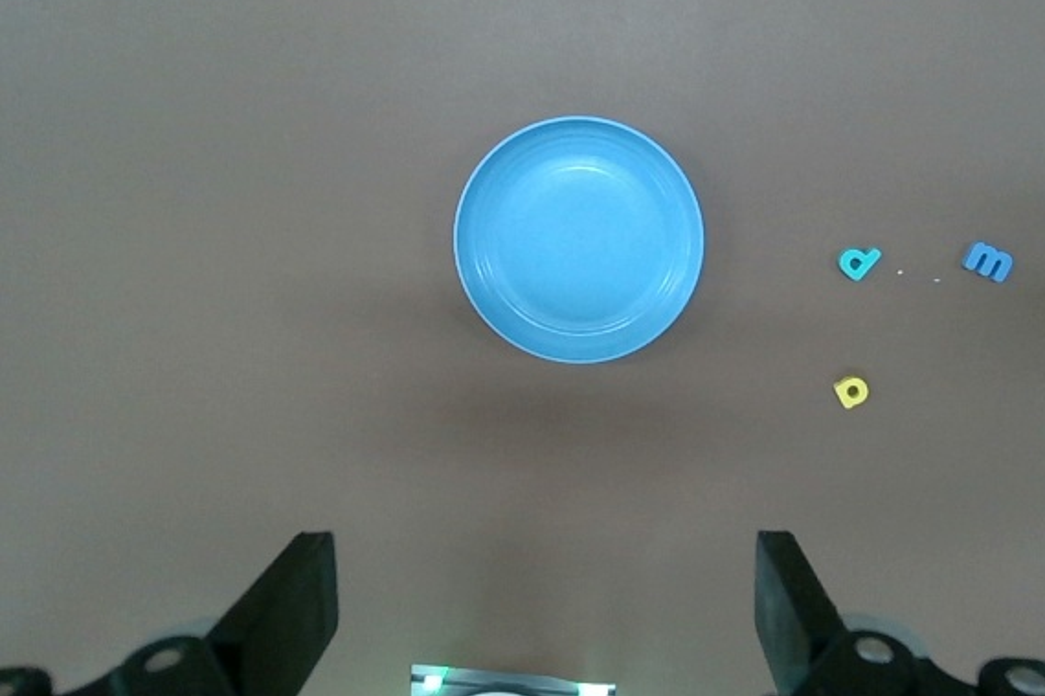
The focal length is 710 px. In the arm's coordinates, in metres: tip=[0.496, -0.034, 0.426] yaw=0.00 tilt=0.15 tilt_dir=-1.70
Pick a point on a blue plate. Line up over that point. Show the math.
Blue plate: at (577, 232)
Where the gripper would land: (590, 233)
Error right in the image ≈ -0.010 m
Error up in the image ≈ 0.001 m
Image right, in the arm's axes = (cos(yaw), sin(yaw)) = (cos(0.00), sin(0.00)) = (1.000, 0.000)
Image up, in the arm's axes = (-sin(yaw), cos(yaw)) = (0.000, 1.000)
Move = error right × image right + error up × image up = -0.010 × (1.000, 0.000) + 0.001 × (0.000, 1.000) = (-0.010, 0.001) m
Goal = tip + move = (0.496, -0.034) + (-0.010, 0.001) = (0.486, -0.033) m
Length of the move = √((-0.010)² + 0.001²) = 0.010 m
Lined up already (within 0.02 m)? 0.010 < 0.02, so yes
